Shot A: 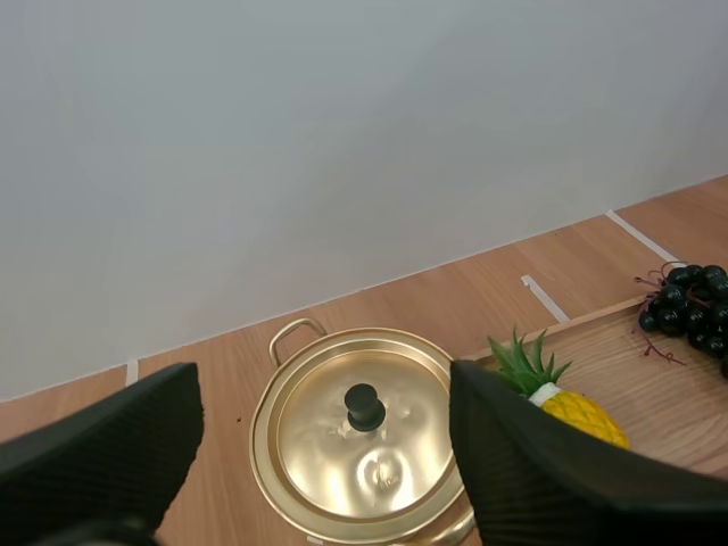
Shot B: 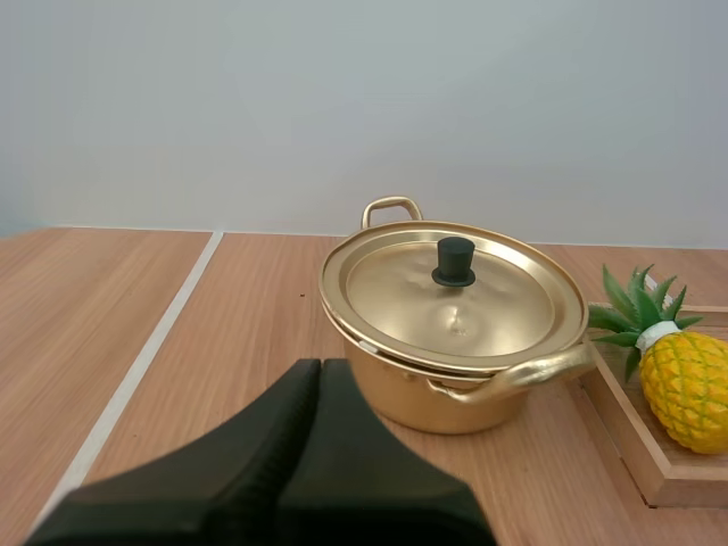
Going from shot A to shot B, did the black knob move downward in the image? no
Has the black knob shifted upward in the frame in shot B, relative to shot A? yes
